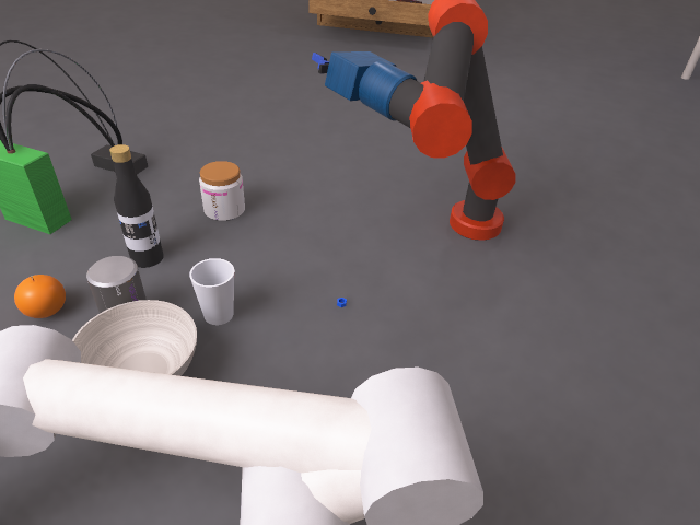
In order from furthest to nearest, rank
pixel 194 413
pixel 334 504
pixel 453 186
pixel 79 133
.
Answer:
pixel 79 133 > pixel 453 186 > pixel 194 413 > pixel 334 504

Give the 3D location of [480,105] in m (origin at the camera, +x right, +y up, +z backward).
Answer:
(0.234, 0.281, -0.936)

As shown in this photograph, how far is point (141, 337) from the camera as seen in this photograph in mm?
832

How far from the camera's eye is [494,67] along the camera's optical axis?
1942 millimetres

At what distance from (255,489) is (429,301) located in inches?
22.23

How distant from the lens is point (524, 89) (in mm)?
1786

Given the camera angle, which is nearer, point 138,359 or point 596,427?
point 596,427

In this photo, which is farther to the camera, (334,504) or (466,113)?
(466,113)

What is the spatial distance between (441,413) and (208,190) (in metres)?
0.775

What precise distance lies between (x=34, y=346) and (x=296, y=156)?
34.68 inches

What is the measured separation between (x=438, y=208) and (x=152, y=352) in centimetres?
68.3

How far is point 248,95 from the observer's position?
1629 millimetres

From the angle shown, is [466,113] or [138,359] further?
[138,359]

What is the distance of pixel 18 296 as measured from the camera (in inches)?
32.83

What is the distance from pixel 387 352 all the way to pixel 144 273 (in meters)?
0.475

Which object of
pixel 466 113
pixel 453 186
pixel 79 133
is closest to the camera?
pixel 466 113

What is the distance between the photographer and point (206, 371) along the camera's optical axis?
0.807 metres

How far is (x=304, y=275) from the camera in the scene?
991 mm

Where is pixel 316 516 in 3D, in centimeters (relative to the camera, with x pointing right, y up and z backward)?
(-2.7, -20.7, -42.5)

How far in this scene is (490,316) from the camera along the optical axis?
3.050ft

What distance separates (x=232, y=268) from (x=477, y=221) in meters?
0.529

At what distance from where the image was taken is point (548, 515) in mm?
660

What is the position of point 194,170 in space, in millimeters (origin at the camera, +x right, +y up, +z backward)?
(-378, 224, -1268)
